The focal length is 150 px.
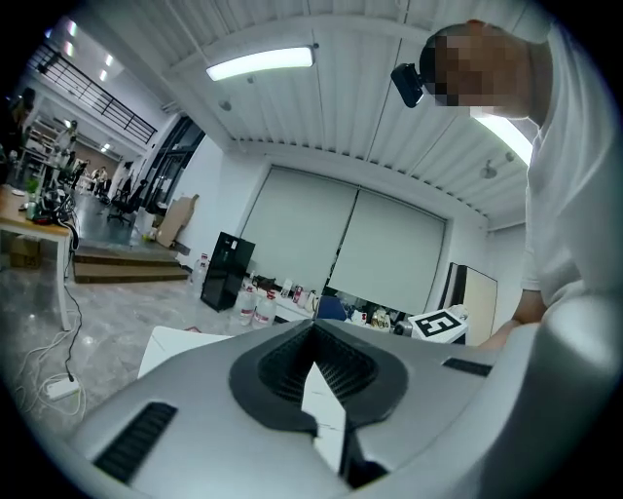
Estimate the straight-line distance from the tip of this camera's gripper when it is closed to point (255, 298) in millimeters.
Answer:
2007

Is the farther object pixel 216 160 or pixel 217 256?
pixel 216 160

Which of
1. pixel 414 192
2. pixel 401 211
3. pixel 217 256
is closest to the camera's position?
pixel 217 256

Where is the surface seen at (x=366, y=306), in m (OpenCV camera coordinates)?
(0.964, 1.034, 2.411)

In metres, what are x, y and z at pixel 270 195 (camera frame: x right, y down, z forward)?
(-0.814, -1.028, 2.703)

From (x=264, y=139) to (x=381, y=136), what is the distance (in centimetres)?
216.8

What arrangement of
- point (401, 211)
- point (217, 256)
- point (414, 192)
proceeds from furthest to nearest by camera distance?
point (401, 211)
point (414, 192)
point (217, 256)

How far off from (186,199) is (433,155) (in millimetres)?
4735

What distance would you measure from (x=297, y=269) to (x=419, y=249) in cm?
221.8

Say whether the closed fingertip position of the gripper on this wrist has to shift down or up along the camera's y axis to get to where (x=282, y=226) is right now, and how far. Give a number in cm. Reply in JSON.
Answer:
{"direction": "up", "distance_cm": 44.4}

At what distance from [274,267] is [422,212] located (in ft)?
9.611

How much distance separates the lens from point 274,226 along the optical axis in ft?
8.588

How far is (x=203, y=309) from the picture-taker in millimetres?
1662

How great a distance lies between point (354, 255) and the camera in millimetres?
2439

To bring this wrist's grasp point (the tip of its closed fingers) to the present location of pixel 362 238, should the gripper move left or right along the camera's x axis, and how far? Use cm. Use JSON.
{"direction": "right", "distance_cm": 86.4}

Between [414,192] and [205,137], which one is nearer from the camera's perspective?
[414,192]

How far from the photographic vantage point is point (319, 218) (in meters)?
2.551

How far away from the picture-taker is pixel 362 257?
242.2 centimetres

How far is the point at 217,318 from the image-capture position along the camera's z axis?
163.1cm

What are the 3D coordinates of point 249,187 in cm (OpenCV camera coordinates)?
(-120.0, -116.8, 258.5)

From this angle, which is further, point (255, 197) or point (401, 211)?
point (255, 197)

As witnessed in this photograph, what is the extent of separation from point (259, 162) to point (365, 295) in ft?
10.639

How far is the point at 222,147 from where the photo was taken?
260.2 cm

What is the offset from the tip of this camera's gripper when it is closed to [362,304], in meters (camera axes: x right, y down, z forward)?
(0.885, 0.944, 2.314)

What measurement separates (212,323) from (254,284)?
921 millimetres

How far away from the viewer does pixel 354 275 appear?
2.414 m

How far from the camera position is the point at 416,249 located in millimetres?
2317
